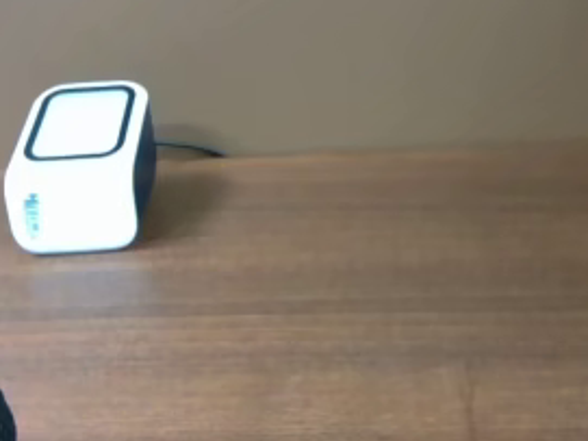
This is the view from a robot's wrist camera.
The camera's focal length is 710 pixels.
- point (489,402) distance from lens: 0.35 m
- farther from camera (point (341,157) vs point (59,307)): point (341,157)
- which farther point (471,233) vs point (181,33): point (181,33)
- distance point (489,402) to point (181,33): 0.40 m
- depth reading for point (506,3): 0.57 m
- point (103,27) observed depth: 0.60 m
